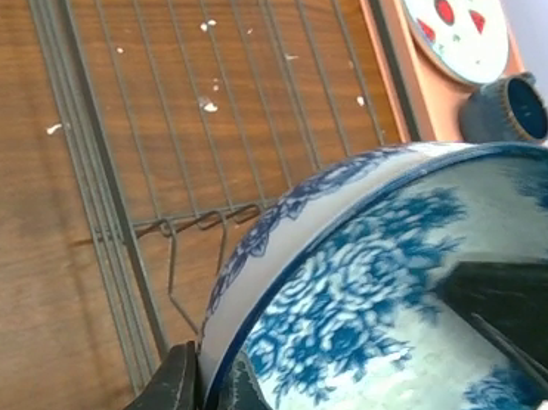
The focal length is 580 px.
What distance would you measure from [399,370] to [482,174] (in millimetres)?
70

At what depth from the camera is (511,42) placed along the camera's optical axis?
751 mm

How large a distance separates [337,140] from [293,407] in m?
0.40

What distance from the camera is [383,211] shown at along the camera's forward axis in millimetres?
159

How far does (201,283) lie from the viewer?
40.9 cm

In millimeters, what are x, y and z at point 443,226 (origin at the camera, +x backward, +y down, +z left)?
(-167, 6, -48)

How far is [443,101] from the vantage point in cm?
64.9

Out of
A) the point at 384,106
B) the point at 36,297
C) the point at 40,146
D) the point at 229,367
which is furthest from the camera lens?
the point at 384,106

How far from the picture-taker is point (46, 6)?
1.330 ft

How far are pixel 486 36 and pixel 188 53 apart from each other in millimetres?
423

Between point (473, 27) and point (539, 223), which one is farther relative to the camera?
point (473, 27)

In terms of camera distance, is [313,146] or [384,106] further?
[384,106]

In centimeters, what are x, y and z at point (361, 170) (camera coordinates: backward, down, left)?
(-12.2, -0.7, -1.8)

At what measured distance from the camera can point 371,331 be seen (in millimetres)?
179

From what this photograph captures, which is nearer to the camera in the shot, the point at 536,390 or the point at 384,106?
the point at 536,390

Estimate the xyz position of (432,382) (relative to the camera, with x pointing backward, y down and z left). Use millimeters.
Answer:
(-183, 57, -51)

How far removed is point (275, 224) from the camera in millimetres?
119

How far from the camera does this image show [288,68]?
0.54 m

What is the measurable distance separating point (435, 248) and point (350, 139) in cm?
39.7

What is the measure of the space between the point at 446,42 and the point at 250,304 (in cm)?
62.9

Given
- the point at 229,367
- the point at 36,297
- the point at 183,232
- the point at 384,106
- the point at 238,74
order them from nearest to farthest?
1. the point at 229,367
2. the point at 36,297
3. the point at 183,232
4. the point at 238,74
5. the point at 384,106

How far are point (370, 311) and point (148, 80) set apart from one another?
1.037 feet

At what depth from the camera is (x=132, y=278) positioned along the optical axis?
1.241ft
